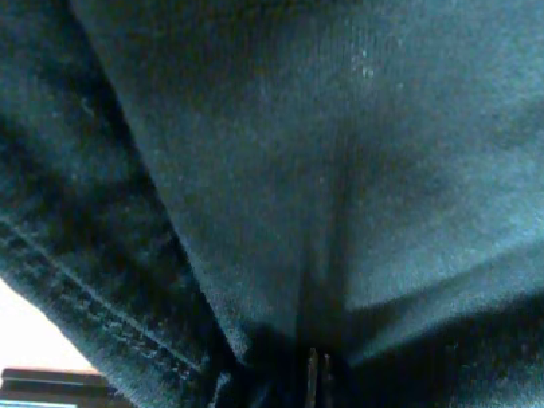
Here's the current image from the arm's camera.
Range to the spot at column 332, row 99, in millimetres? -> Roughly 102 millimetres.
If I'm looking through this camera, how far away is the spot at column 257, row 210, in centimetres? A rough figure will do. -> Somewhere near 12 centimetres.
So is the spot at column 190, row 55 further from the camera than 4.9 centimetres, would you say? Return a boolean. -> True
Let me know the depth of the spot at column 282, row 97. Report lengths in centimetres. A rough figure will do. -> Around 10 centimetres.
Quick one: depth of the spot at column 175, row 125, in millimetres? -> 110 millimetres from the camera.
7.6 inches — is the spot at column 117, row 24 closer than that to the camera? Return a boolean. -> True
